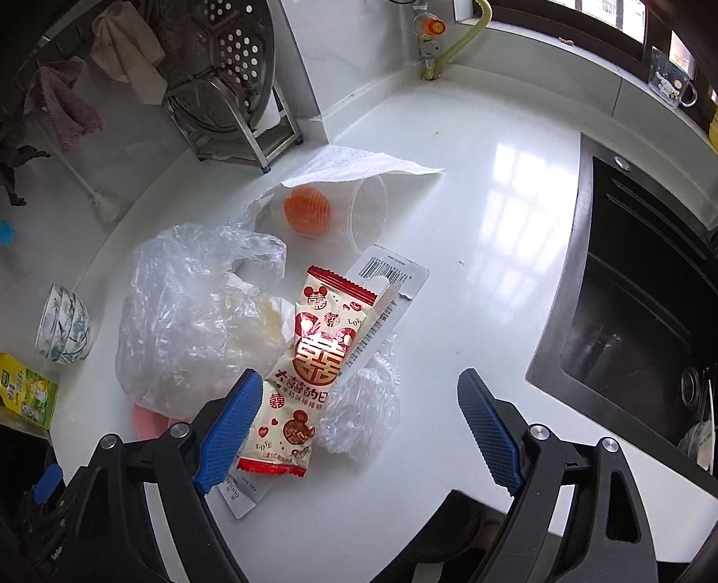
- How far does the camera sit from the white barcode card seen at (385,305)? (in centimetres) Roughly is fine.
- about 17 cm
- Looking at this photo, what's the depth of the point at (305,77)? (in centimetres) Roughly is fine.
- about 27 cm
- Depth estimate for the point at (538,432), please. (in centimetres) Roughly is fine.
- about 6 cm
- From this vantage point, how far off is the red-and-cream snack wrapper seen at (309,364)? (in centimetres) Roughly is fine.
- about 15 cm
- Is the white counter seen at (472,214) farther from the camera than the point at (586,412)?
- yep
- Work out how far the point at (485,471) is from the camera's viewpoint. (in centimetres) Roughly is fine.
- about 15 cm
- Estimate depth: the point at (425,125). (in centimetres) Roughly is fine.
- about 34 cm
